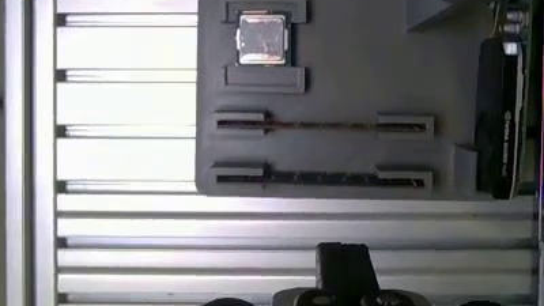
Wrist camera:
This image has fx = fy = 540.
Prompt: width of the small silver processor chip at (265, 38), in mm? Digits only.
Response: 35

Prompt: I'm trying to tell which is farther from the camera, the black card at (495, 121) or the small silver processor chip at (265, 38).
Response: small silver processor chip

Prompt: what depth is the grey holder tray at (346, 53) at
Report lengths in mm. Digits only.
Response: 366

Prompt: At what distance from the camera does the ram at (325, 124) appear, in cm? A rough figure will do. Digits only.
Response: 36

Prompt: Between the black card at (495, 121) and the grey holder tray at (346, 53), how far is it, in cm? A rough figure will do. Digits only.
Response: 11

